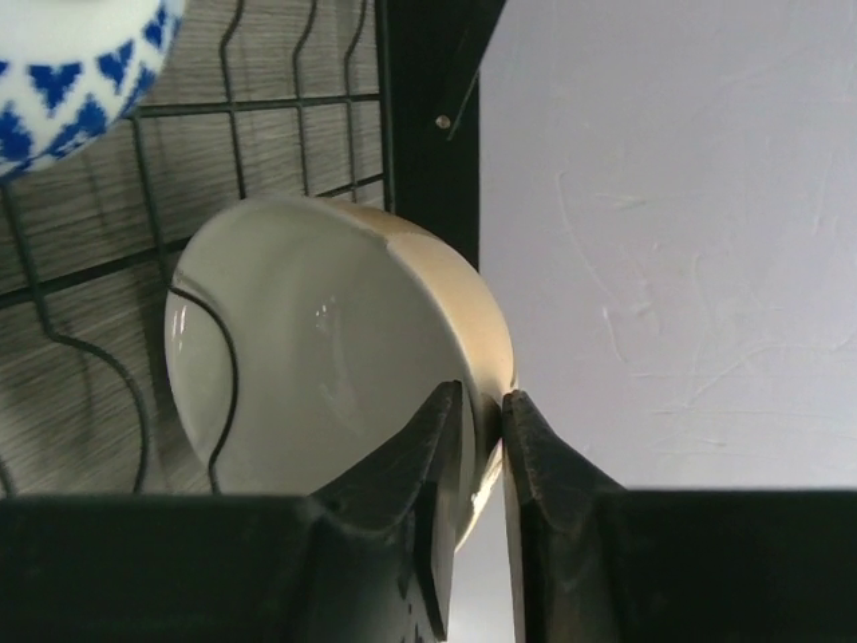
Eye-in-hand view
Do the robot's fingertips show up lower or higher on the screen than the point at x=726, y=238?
Lower
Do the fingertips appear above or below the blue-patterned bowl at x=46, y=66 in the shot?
Below
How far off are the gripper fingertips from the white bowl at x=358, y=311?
5.3 cm
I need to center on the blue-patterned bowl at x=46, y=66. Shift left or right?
Left
